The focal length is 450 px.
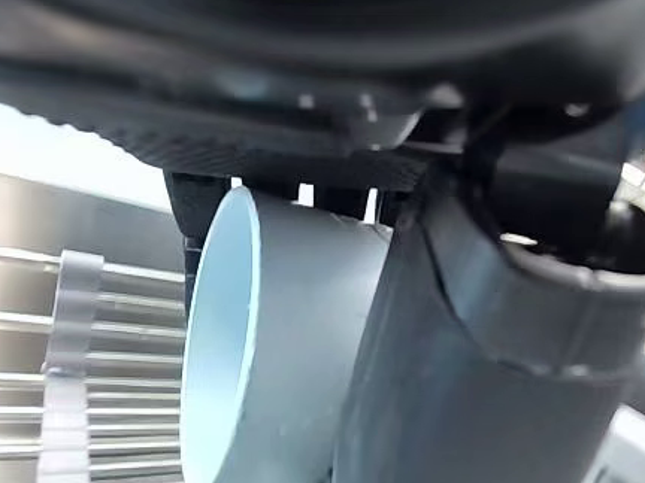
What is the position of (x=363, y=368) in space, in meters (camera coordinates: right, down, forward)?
(0.006, 0.019, 0.067)

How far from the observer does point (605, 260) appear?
61mm

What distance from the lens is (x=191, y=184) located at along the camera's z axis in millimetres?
139

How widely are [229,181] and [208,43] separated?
0.291ft

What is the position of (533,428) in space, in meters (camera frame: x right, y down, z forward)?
(0.028, 0.025, 0.056)

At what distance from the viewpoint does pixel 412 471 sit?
0.061m

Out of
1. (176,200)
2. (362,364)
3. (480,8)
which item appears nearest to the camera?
(480,8)

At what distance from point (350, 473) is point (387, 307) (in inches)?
1.12

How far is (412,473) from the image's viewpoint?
61mm

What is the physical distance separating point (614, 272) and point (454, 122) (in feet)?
0.094

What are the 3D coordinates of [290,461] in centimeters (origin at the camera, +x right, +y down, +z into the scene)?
(-0.6, 4.3, 8.6)

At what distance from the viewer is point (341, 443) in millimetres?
71

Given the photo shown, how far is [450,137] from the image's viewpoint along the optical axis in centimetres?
6.5

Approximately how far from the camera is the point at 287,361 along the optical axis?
0.279 ft

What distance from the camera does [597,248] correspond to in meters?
0.061

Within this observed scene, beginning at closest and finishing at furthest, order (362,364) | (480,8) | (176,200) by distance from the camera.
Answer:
(480,8)
(362,364)
(176,200)

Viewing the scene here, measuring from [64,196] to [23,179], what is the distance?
2.5 centimetres

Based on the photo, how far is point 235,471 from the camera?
0.085m

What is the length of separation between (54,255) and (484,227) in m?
0.340

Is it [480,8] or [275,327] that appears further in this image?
[275,327]

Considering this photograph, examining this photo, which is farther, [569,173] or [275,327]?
[275,327]

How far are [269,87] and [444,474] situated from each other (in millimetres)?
55
